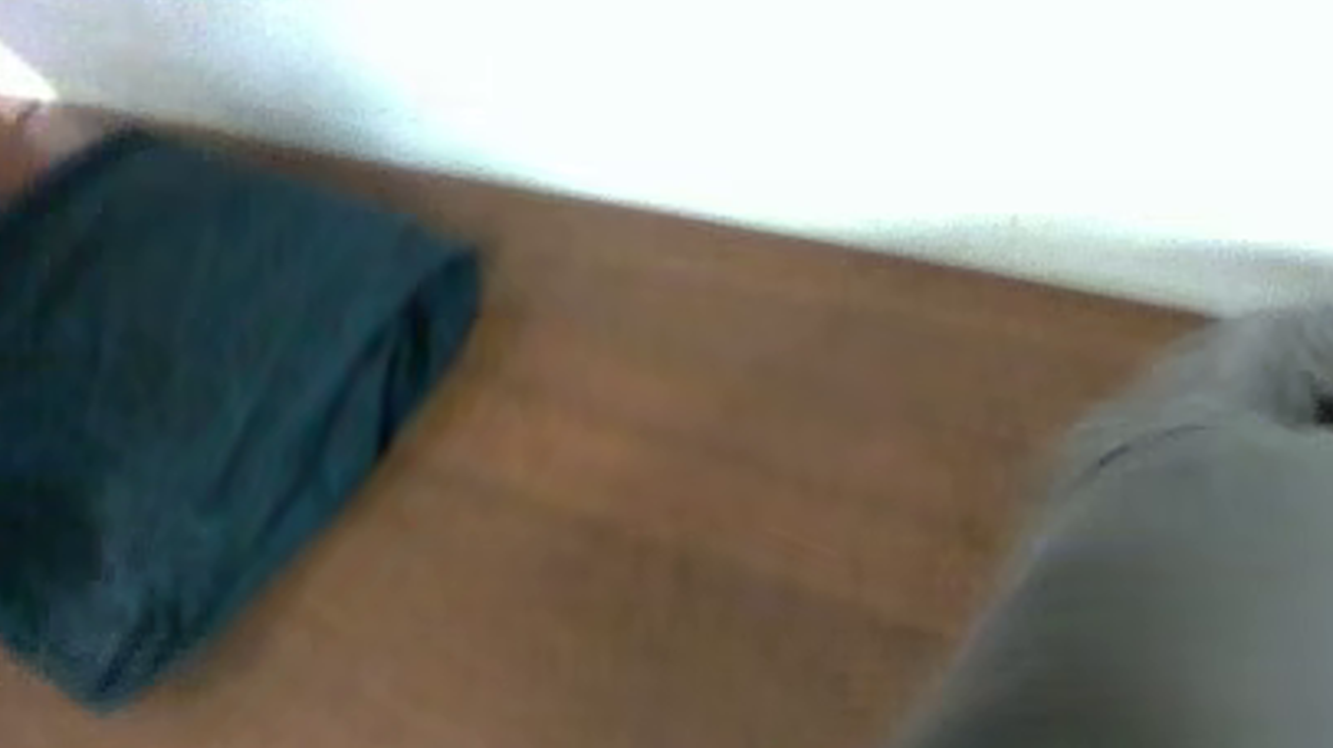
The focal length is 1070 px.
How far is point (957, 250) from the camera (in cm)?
43.4
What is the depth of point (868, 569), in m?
0.389
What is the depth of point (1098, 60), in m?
0.315
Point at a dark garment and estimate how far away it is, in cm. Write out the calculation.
Position in the image: (169, 359)
Edges: (2, 637), (282, 177)
Size in the image = √((282 − 2)² + (637 − 177)²) = 539 px
Physical size ≈ 23.6 cm
Depth = focal length × physical size ÷ size in the image = 1070 × 23.6 ÷ 539 = 46.8 cm
